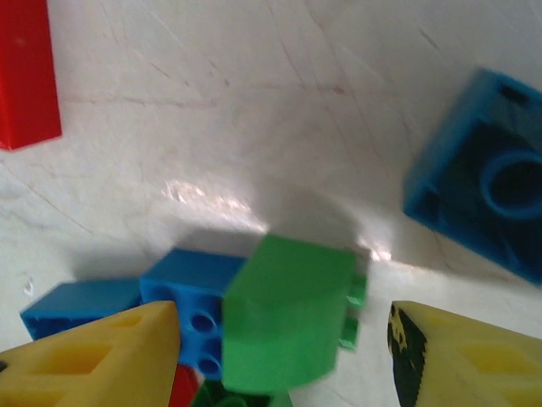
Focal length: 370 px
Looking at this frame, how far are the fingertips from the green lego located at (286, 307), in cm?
0.5
